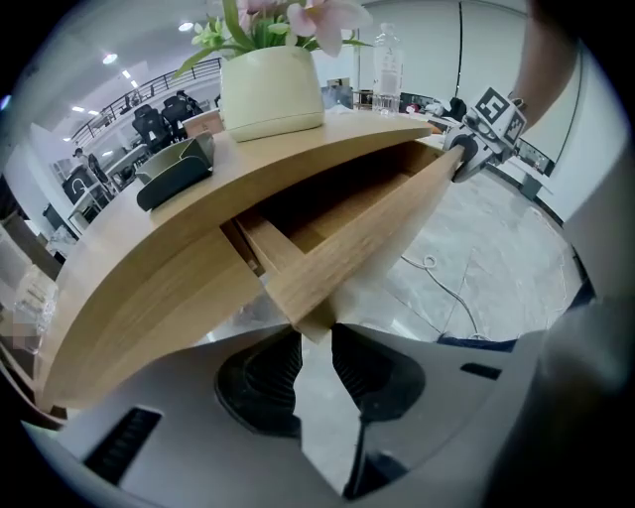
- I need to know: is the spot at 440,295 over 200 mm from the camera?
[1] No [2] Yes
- 2
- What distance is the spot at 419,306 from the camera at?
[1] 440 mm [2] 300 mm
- 1
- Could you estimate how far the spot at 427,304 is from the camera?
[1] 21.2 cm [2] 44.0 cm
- 2
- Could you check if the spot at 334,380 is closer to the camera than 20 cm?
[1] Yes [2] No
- 2
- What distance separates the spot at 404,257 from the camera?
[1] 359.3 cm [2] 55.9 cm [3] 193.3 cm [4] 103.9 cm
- 2
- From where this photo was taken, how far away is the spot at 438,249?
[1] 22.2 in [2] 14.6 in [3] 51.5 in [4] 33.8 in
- 1
